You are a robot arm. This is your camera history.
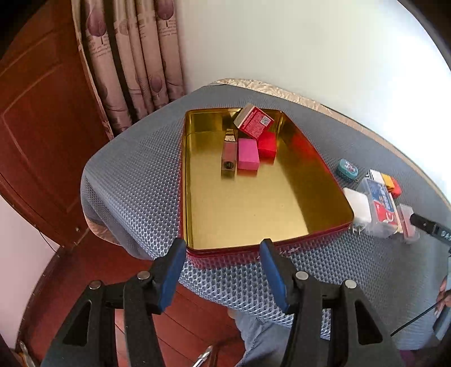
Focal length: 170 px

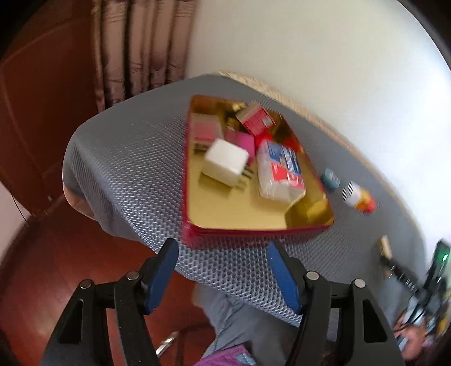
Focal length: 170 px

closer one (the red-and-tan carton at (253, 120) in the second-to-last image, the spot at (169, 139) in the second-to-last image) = the red-and-tan carton at (253, 120) in the second-to-last image
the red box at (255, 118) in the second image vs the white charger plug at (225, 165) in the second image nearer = the white charger plug
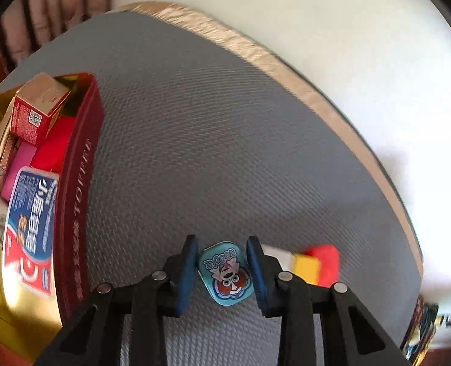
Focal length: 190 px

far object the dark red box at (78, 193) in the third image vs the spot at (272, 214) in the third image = the spot at (272, 214) in the third image
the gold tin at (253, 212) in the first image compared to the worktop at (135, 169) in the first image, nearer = the gold tin
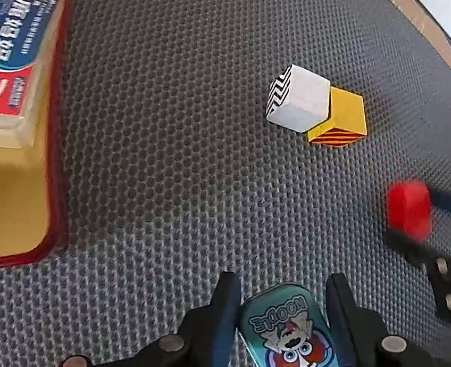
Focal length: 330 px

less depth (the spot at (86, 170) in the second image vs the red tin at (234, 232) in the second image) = the red tin at (234, 232) in the second image
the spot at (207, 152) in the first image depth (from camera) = 262 millimeters
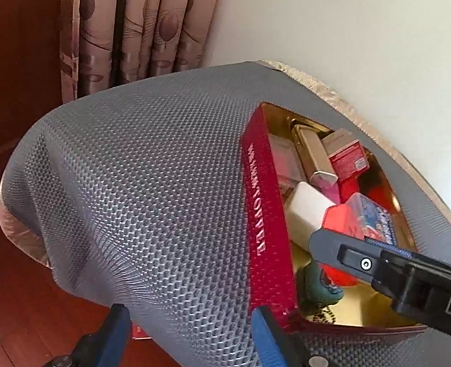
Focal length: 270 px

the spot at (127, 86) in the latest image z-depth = 323 millimeters
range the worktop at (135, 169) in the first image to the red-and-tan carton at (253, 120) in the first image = 198 millimeters
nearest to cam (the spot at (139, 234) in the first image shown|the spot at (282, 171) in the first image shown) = the spot at (139, 234) in the first image shown
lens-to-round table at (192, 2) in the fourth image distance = 209 millimeters
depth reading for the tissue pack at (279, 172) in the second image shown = 211 millimeters
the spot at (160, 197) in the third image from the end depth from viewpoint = 135 millimeters
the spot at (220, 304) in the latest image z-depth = 175 millimeters
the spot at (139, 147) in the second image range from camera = 227 millimeters
